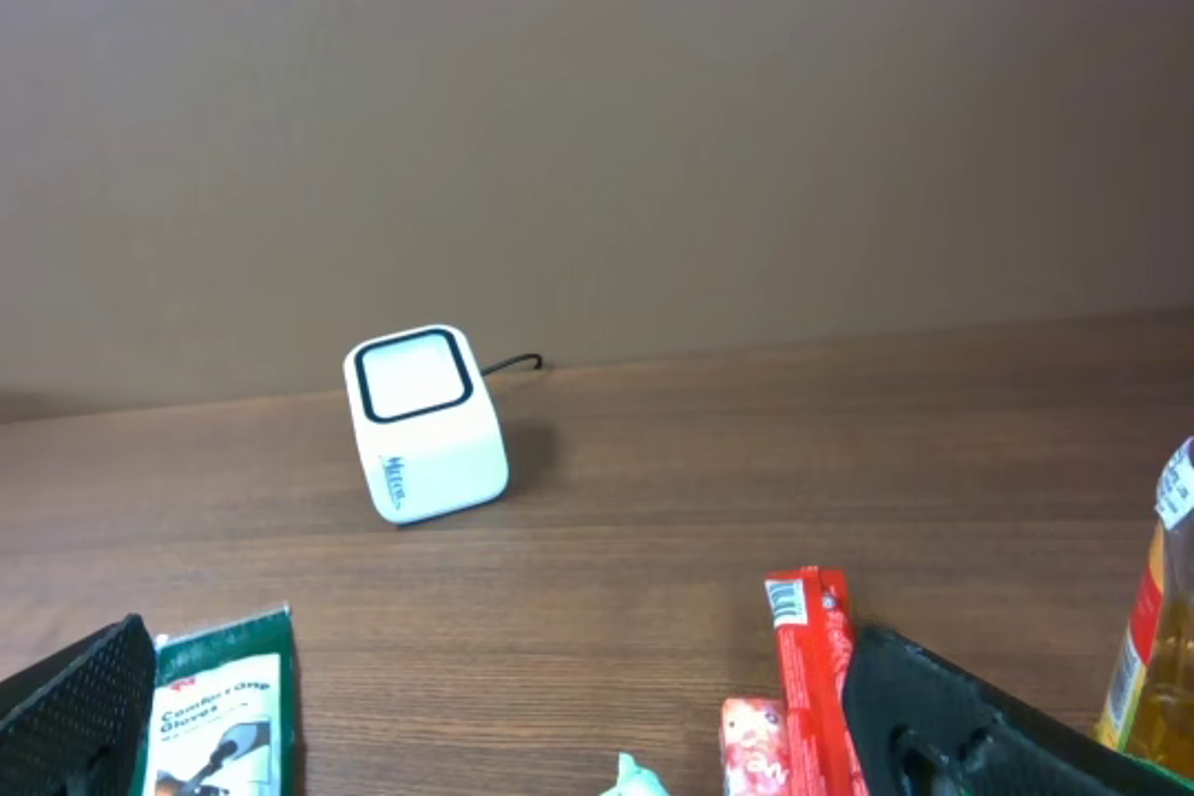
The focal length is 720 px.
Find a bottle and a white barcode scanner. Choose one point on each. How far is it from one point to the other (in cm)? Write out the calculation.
Bottle: at (1157, 717), depth ≈ 19.2 cm
White barcode scanner: at (421, 401), depth ≈ 46.7 cm
Difference across the image ≈ 24.3 cm
Depth difference = 46.7 − 19.2 = 27.5 cm
Straight-line distance = √(difference across the image² + depth difference²) = √(24.3² + 27.5²) = 36.7 cm
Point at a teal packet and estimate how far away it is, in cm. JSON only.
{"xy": [220, 741], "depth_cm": 32.7}
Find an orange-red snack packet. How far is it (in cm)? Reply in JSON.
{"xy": [808, 595], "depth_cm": 29.6}
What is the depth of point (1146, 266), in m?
0.53
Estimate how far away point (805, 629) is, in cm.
28.3
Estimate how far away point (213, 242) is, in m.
0.65
